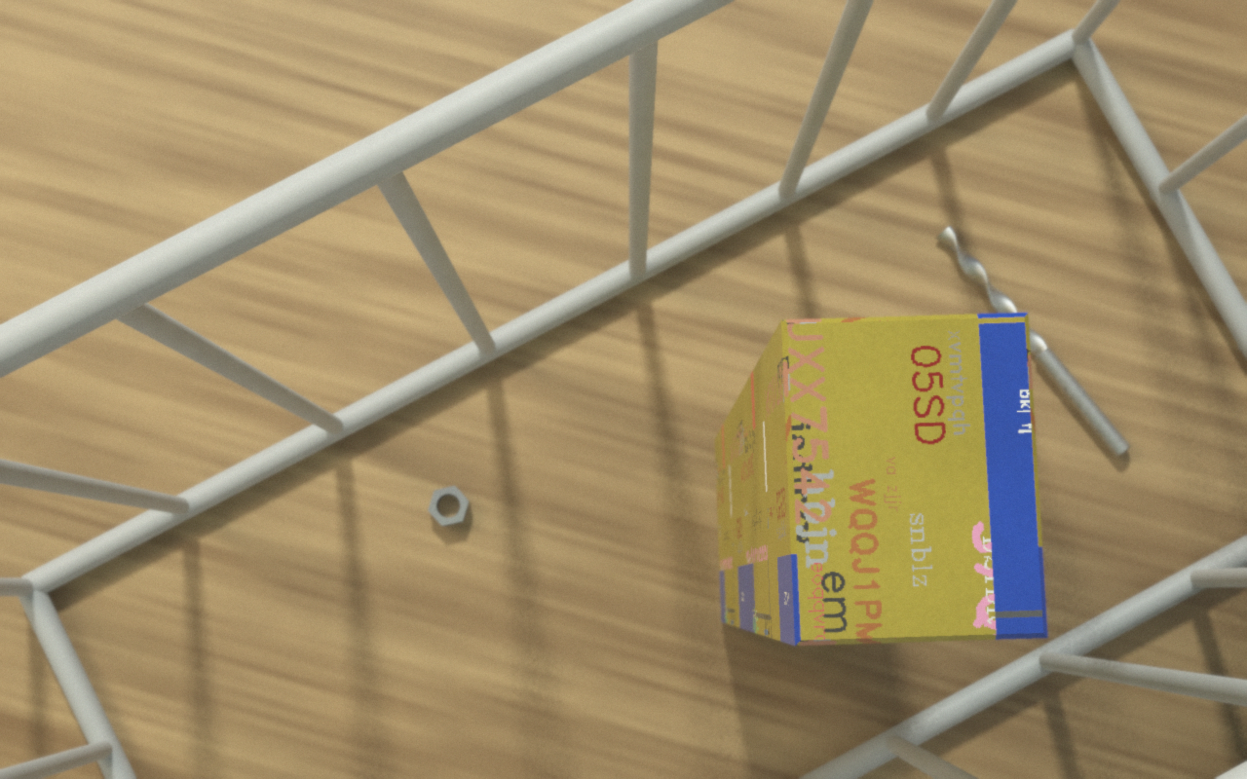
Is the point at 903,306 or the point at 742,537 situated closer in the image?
the point at 742,537

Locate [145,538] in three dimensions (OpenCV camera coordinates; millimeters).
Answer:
(-125, 39, 437)

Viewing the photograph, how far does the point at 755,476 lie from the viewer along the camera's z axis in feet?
1.012

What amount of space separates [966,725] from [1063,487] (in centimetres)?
6.8

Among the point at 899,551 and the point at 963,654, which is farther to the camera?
the point at 963,654

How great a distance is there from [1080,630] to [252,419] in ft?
0.740

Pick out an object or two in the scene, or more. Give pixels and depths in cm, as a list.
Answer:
- nut (435,502): 43.9 cm

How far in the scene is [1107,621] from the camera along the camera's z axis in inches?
17.01

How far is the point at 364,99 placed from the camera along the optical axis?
458 mm

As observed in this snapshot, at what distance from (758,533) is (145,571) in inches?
8.08

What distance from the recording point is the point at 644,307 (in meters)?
0.450

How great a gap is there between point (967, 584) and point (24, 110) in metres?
0.321

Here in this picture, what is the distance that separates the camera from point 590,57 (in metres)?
0.249

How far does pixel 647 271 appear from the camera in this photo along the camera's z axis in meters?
0.444

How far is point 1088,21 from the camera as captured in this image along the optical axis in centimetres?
43.6

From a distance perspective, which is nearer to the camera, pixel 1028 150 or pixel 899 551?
pixel 899 551

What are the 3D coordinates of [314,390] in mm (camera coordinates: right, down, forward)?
(-83, 0, 448)

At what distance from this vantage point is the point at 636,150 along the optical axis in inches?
12.52
